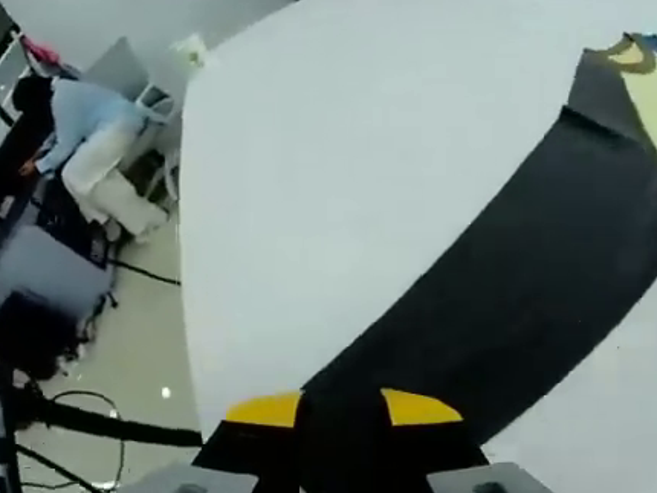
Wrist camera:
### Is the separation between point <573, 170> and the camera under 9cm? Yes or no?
No.

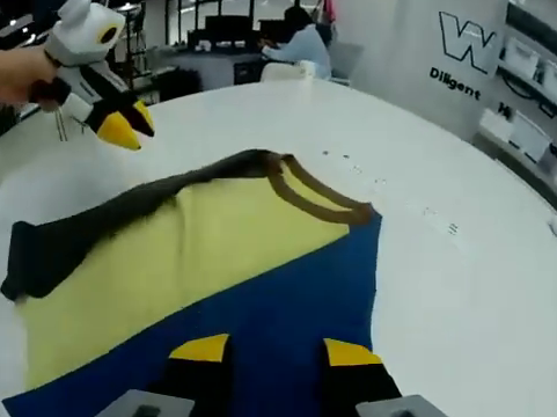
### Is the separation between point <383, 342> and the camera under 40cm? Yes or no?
Yes.

